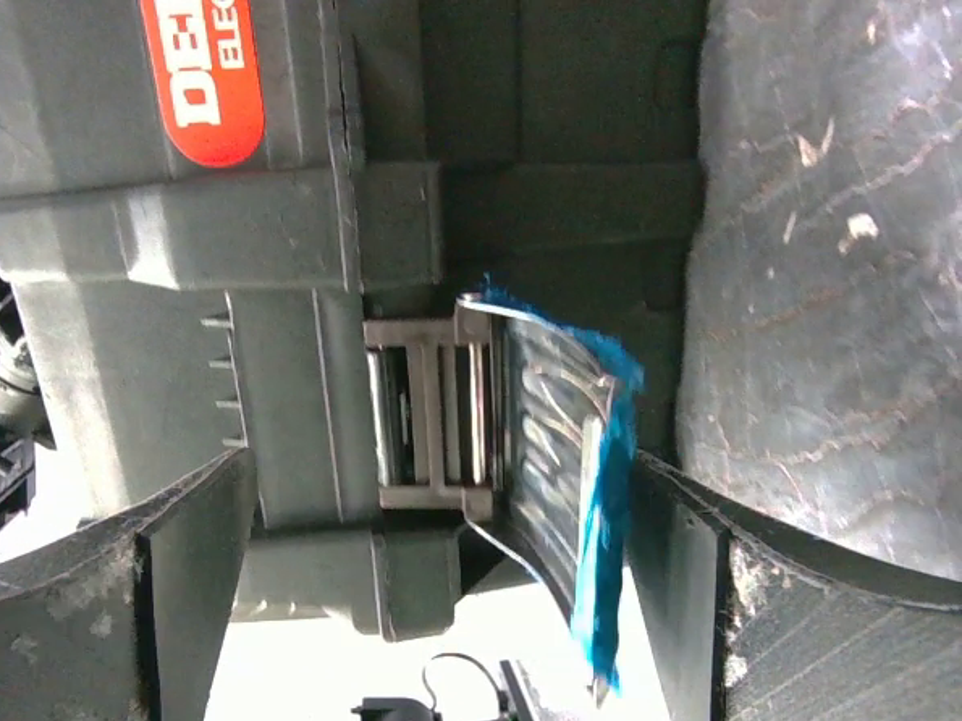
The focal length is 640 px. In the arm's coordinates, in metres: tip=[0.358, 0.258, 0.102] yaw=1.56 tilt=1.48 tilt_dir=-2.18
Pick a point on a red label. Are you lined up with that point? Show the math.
Red label: at (198, 39)
Spot straight below the gripper: (545, 459)
Offset right in the picture ~ -0.051 m
Offset up in the picture ~ 0.100 m
Picture right, in the arm's axes = (cos(yaw), sin(yaw)) = (cos(1.56), sin(1.56)) = (0.011, 1.000)
Picture up, in the arm's axes = (-sin(yaw), cos(yaw)) = (-1.000, 0.011)
Move = offset right * picture right + offset up * picture up = -0.051 * (0.011, 1.000) + 0.100 * (-1.000, 0.011) = (-0.101, -0.050) m
Goal = tip + move = (0.358, 0.258) + (-0.101, -0.050) = (0.257, 0.208) m
Length of the move = sqrt((-0.101)**2 + (-0.050)**2) = 0.113 m
Lined up (within 0.02 m)? 0.113 >= 0.02, so no
